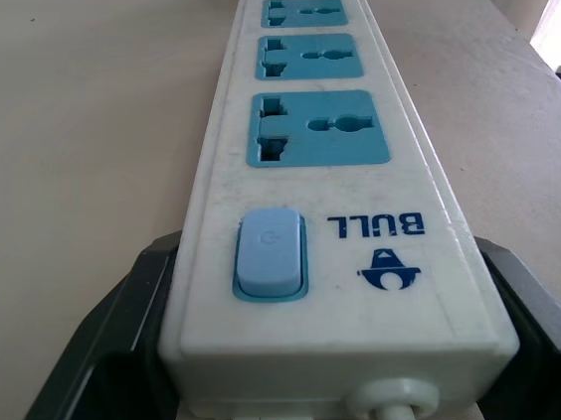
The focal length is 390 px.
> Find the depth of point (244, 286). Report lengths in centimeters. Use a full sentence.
Measured from the camera, point (244, 286) is 6.5 cm away.
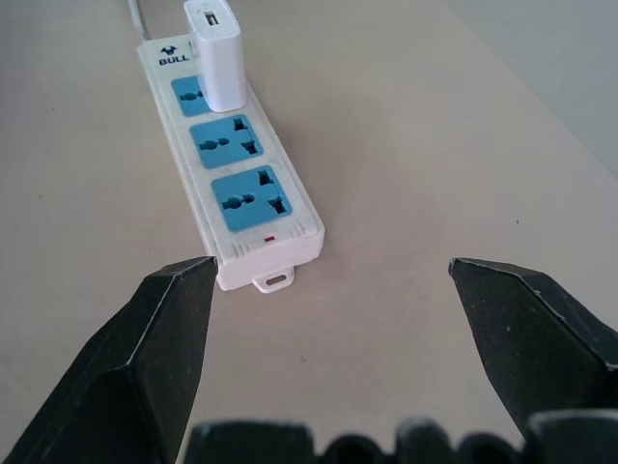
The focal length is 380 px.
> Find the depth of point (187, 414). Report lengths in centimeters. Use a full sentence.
Measured from the camera, point (187, 414) is 7.8 cm away.
